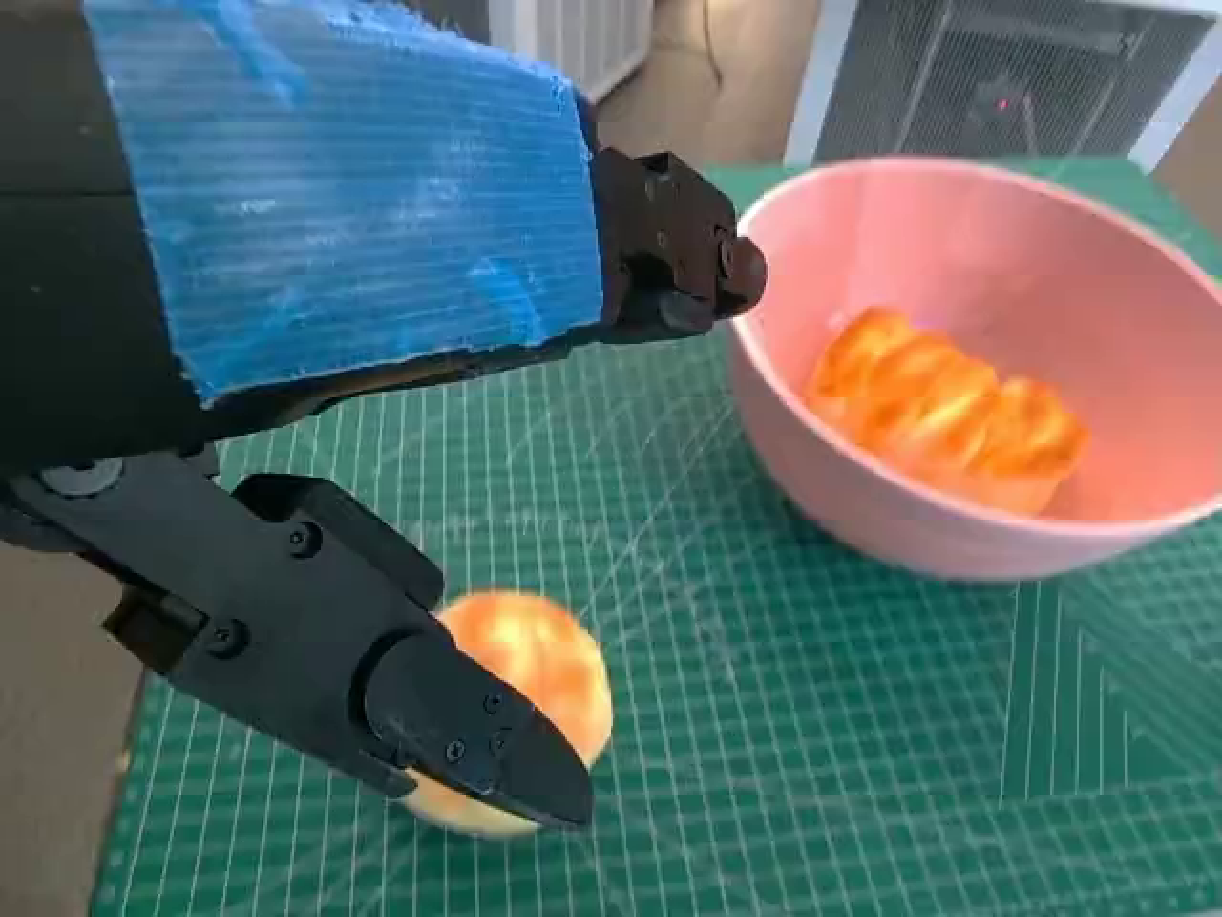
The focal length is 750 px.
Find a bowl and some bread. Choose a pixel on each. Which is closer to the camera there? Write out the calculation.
Bowl: at (1045, 285), depth ≈ 32.5 cm
Bread: at (990, 440), depth ≈ 26.6 cm
Depths: 26.6 < 32.5
Answer: bread
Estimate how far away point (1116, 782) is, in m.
0.261
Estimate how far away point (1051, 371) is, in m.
0.325
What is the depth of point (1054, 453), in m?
0.267
